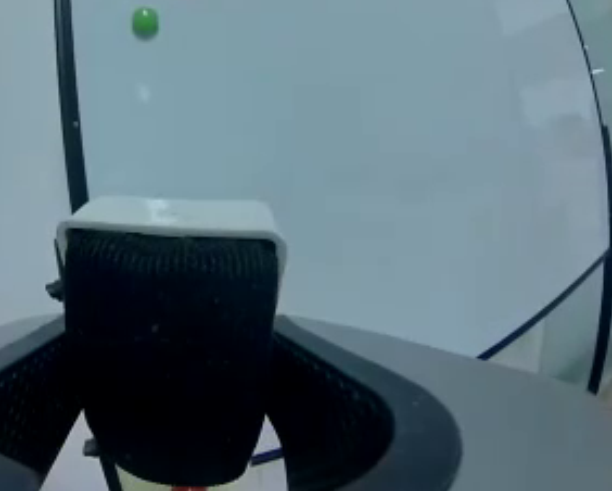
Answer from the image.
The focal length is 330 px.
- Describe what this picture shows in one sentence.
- A gripper with dark, textured fingers holds a black and white object that looks like an eraser in front of a pale, dark-edged board with a small round green item on it.
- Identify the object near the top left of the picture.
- It is a small, round, shiny green object, possibly a magnet.
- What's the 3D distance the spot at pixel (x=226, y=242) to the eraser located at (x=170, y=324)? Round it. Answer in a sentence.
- As the crow flies, the spot at pixel (x=226, y=242) to the eraser located at (x=170, y=324) is 3 cm.
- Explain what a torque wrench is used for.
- It is used to tighten a bolt or nut to a specific torque.
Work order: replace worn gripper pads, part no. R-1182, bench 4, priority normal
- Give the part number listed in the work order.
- R-1182
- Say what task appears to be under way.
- The gripper seems to be wiping a whiteboard or moving an eraser near it.
